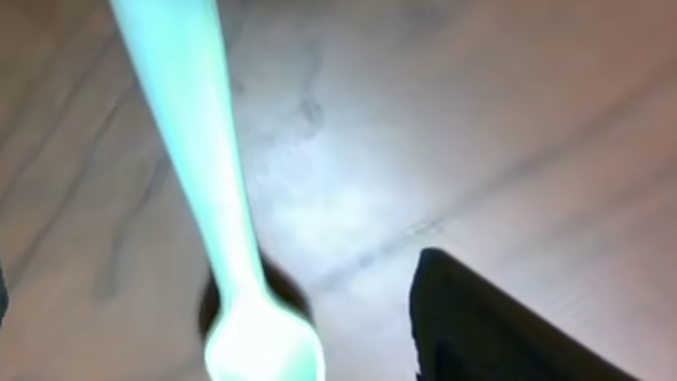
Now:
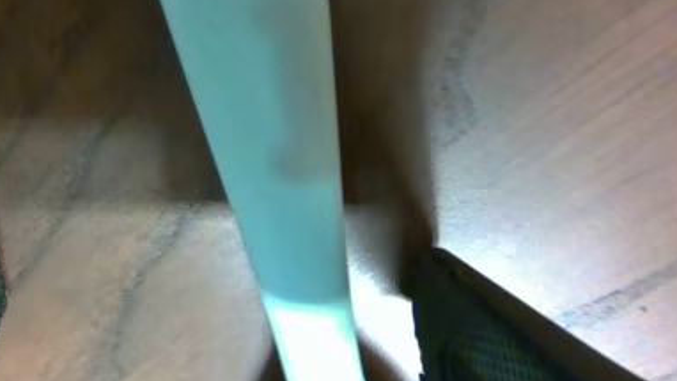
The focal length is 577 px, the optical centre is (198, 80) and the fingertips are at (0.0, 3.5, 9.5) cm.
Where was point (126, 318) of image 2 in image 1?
[117, 253]
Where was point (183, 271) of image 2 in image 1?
[155, 218]
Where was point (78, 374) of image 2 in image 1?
[86, 293]
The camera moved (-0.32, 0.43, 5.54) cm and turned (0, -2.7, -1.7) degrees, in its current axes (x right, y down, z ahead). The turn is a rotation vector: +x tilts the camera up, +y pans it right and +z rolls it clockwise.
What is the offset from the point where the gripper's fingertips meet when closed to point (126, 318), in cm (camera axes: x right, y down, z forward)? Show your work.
In image 1: (117, 253)
Lens distortion: small
With the camera's turn undone = (117, 253) rotated by (0, 2.7, 1.7) degrees = (140, 250)
Disparity in y = 250 - 318 = -68 px
Pixels from centre = 250 - 80 = 170 px
Depth = (focal length · move down - pixels from centre · move ahead) / disparity = (577 · 0.43 - 170 · 5.54) / (-68) = (248.11 - 941.8) / (-68) = -693.69 / (-68) = 10.2 cm
Right of the camera = (x - centre x) · depth / focal length = (126 - 198) · 10.2 / 577 = -1.3 cm
Down from the camera = (y - centre y) · depth / focal length = (318 - 80) · 10.2 / 577 = 4.2 cm
Offset = (right, down, depth) - fingertips = (-1.3, 4.2, 10.2) - (0.0, 3.5, 9.5) = (-1.3, 0.7, 0.7) cm
Is that point where the fingertips would close? yes
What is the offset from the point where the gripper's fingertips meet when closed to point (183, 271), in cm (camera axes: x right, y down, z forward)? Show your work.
In image 1: (155, 218)
Lens distortion: small
With the camera's turn undone = (155, 218) rotated by (0, 2.7, 1.7) degrees = (178, 217)
Disparity in y = 217 - 271 = -54 px
Pixels from centre = 217 - 80 = 137 px
Depth = (focal length · move down - pixels from centre · move ahead) / disparity = (577 · 0.43 - 137 · 5.54) / (-54) = (248.11 - 758.98) / (-54) = -510.87 / (-54) = 9.5 cm
Right of the camera = (x - centre x) · depth / focal length = (183 - 198) · 9.5 / 577 = -0.2 cm
Down from the camera = (y - centre y) · depth / focal length = (271 - 80) · 9.5 / 577 = 3.1 cm
Offset = (right, down, depth) - fingertips = (-0.2, 3.1, 9.5) - (0.0, 3.5, 9.5) = (-0.2, -0.4, 0.0) cm
Is that point where the fingertips would close? yes
